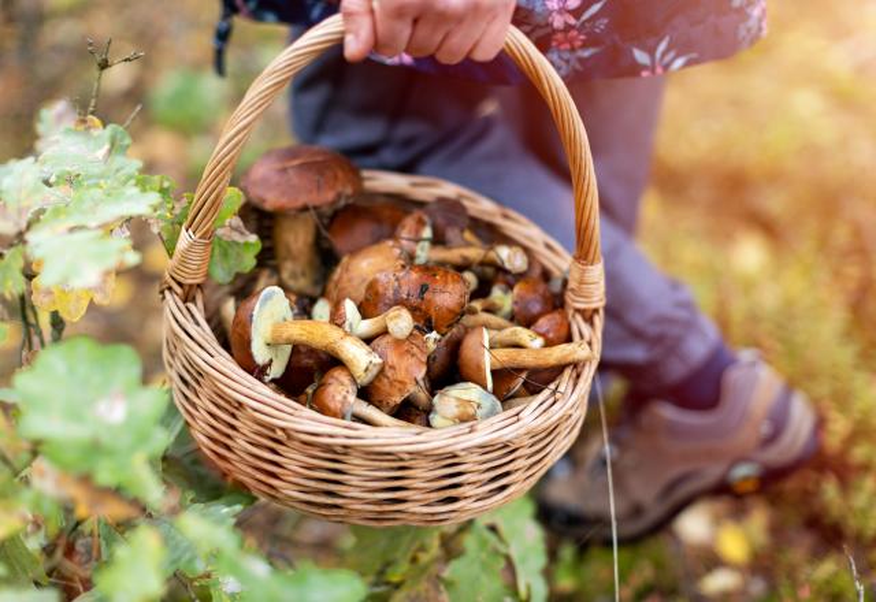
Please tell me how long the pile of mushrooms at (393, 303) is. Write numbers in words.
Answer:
ten inches
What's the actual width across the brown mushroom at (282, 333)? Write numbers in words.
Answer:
two inches
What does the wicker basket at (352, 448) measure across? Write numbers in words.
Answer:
thirteen inches
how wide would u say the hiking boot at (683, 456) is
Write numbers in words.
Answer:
four inches
